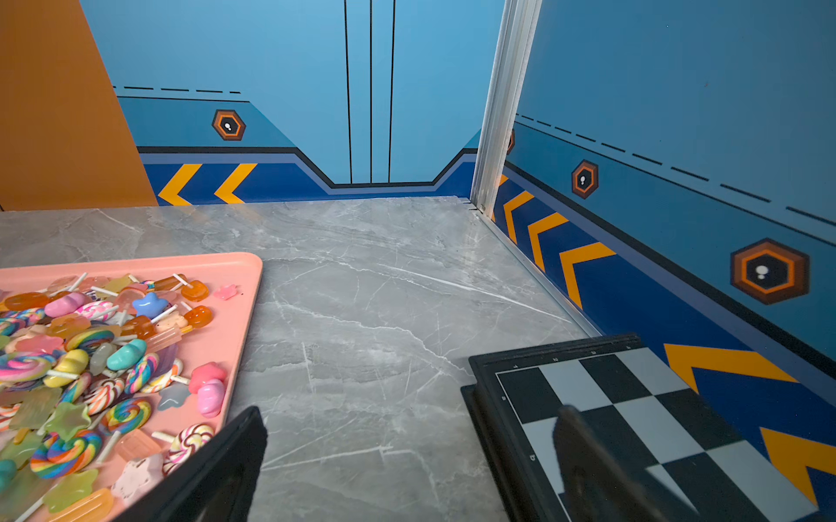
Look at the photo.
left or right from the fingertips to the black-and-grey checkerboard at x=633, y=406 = right
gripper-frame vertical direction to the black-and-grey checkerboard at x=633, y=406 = down
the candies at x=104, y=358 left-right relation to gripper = left
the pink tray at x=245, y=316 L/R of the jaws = left
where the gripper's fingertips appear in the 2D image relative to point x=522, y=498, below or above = above
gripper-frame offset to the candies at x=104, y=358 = left by 0.226 m / down by 0.072 m / forward by 0.097 m
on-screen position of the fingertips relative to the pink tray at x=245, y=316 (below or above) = below
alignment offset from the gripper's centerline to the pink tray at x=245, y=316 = left by 0.165 m / down by 0.093 m
